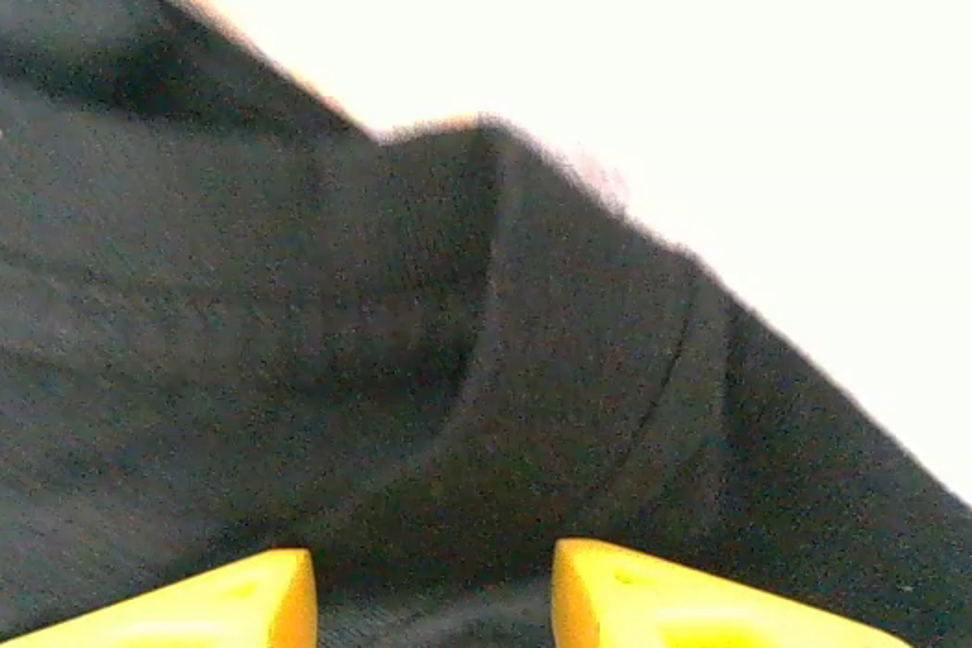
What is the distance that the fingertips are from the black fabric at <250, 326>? The fingertips are 4.0 cm from the black fabric at <250, 326>.
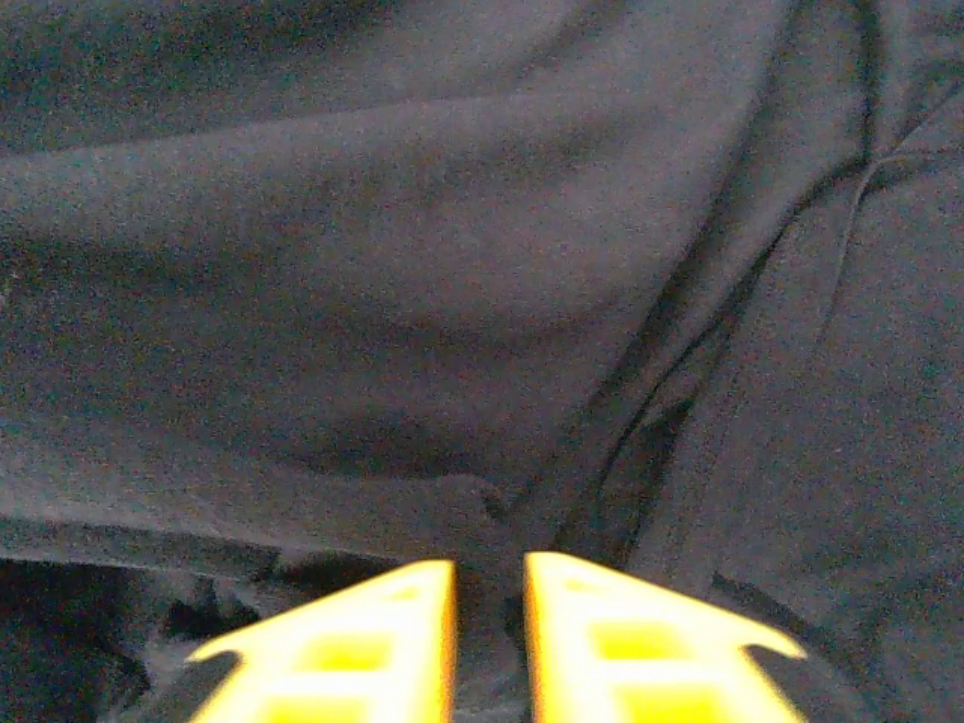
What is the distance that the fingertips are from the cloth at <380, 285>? The fingertips are 7.9 cm from the cloth at <380, 285>.
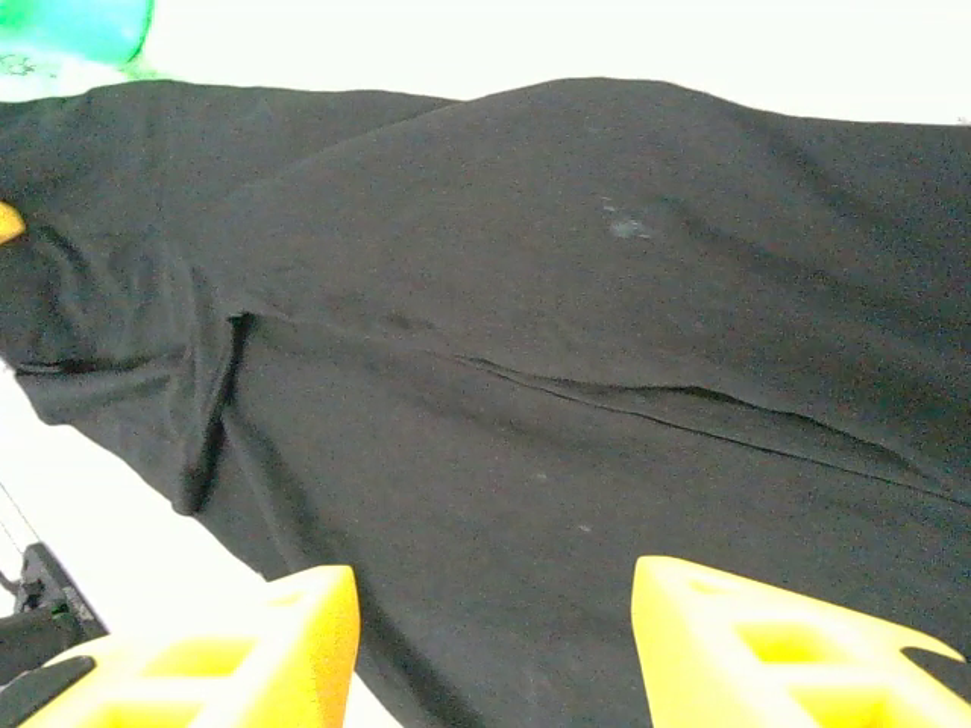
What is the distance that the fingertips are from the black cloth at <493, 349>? The fingertips are 14.3 cm from the black cloth at <493, 349>.
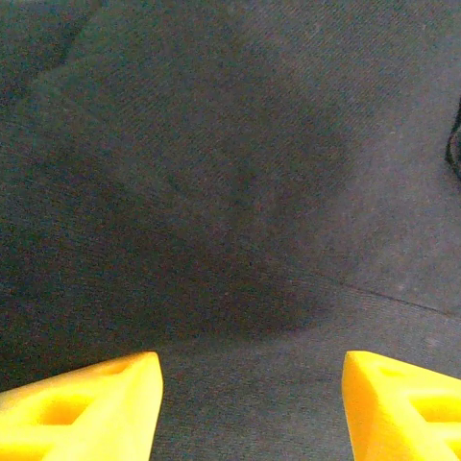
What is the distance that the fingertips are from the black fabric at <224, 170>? The fingertips are 5.1 cm from the black fabric at <224, 170>.
